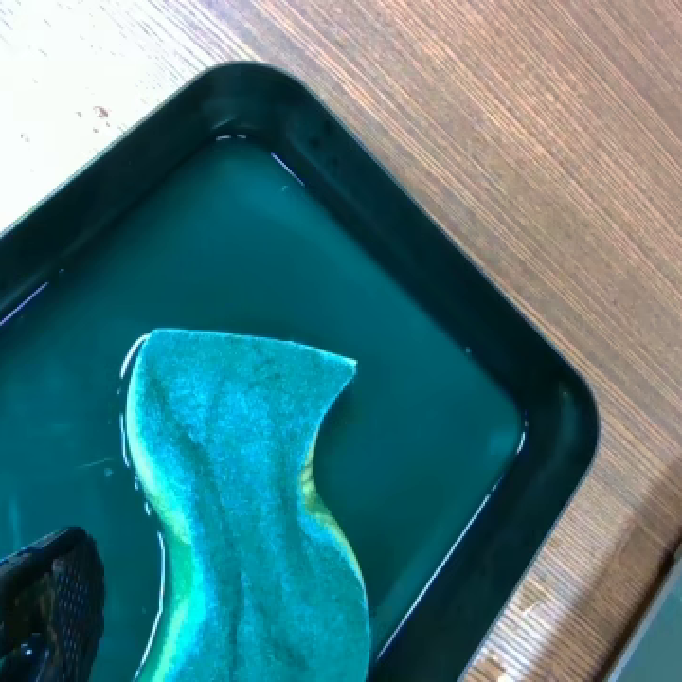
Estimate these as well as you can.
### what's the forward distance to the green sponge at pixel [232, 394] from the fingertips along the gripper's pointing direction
Around 8.9 cm

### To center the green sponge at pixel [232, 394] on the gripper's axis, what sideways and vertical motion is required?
5.2 cm to the left, 2.4 cm down

